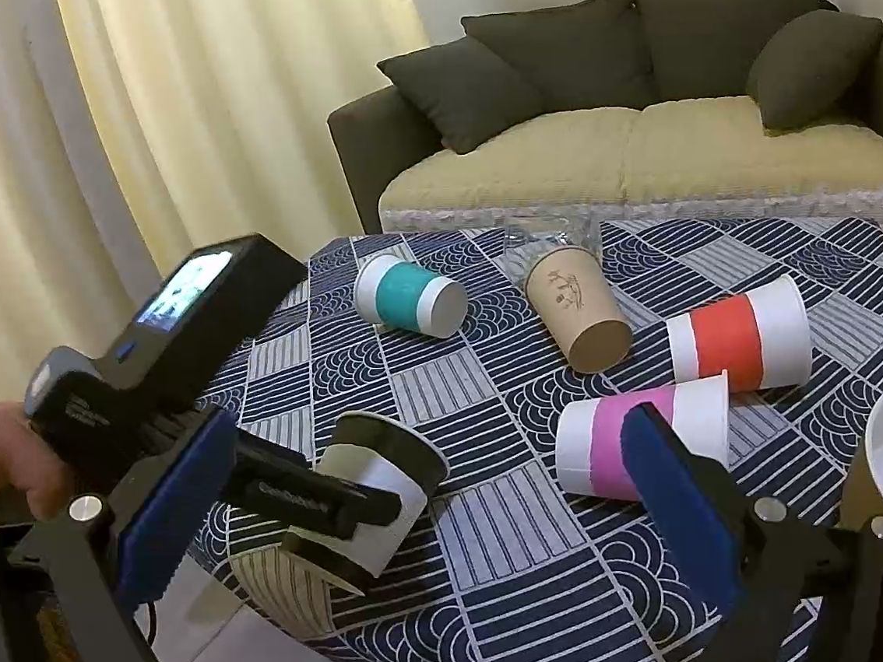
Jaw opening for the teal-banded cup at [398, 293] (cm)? 6.0 centimetres
